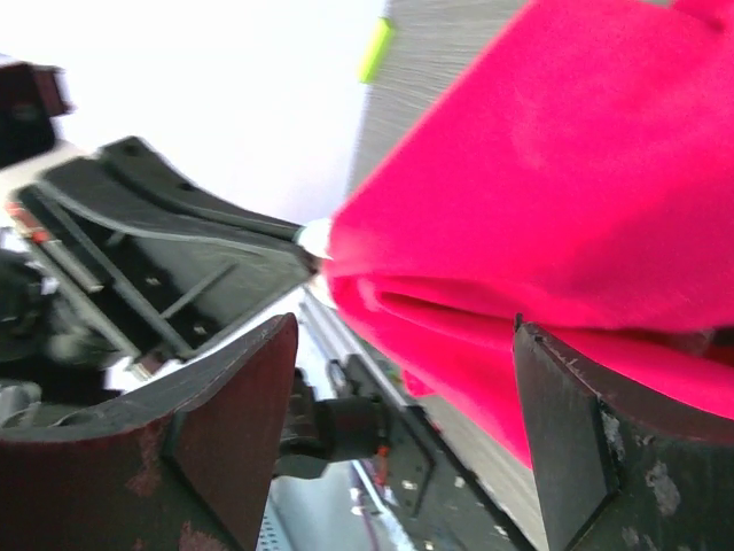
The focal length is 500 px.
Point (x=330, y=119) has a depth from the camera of 27.6 in.
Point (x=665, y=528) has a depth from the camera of 2.4 in.
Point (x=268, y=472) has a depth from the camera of 5.1 in.
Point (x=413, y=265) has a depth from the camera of 6.8 in.
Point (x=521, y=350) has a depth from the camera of 5.3 in.
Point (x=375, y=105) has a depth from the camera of 23.7 in.
